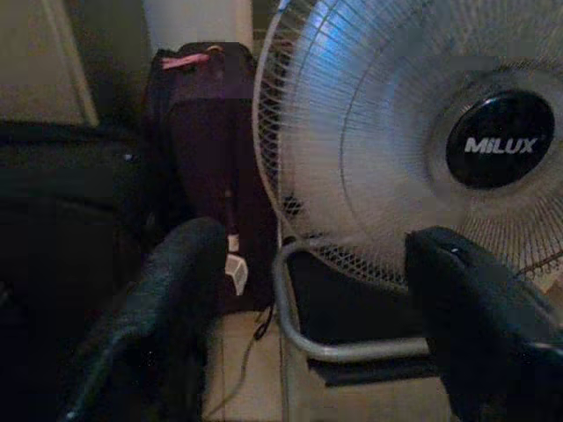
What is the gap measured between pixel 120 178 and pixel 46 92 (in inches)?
10.77

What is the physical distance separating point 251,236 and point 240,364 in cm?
33.9

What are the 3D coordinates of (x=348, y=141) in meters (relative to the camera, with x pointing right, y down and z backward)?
(0.062, -0.066, -0.347)

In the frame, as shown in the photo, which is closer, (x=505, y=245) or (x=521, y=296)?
(x=521, y=296)

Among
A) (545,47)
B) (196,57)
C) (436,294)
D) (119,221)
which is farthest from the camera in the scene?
(196,57)

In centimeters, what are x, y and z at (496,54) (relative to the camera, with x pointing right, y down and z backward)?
(17.2, -12.7, -28.9)

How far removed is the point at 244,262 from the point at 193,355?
0.734 metres

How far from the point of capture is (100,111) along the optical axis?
649 mm

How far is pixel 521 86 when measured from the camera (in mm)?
301

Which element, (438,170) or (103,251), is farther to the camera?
(103,251)

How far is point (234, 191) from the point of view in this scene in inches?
28.66

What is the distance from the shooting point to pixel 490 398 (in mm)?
64

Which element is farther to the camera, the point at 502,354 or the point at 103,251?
the point at 103,251

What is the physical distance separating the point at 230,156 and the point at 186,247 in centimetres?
61.2

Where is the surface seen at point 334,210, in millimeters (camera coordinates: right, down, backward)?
(56, 0, -400)

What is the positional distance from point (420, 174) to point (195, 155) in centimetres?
43.9

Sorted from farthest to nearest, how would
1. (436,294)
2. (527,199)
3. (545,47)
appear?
1. (527,199)
2. (545,47)
3. (436,294)

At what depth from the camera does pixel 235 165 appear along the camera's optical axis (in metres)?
0.691

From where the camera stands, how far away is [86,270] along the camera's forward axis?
457 millimetres

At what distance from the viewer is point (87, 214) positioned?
1.357 feet

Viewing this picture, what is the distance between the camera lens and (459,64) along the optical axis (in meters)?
0.294

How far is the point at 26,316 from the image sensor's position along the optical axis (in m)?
0.489

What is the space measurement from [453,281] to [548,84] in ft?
1.047
